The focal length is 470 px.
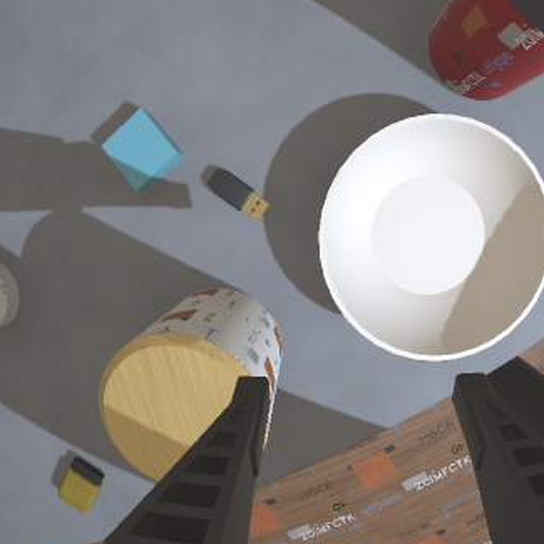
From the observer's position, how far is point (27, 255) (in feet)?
0.967

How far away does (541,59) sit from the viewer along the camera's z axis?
16.4cm

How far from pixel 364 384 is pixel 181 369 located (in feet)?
0.484

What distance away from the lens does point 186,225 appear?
0.282m

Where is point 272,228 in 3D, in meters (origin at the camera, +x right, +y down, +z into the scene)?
(0.000, -0.026, 0.278)

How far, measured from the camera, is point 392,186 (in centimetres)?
26.4

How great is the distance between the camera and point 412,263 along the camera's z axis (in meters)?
0.271

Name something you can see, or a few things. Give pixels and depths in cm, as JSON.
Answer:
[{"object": "can", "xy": [184, 375], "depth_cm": 17.9}, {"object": "plug", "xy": [236, 193], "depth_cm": 26.8}, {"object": "block", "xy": [143, 151], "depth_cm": 26.0}, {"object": "bowl", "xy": [436, 236], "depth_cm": 26.7}]

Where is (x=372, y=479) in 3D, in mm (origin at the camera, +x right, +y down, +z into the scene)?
(241, 535, 1091)

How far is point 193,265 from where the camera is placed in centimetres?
28.6

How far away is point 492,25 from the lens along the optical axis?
164mm

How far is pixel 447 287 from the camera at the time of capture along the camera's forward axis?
0.271 meters
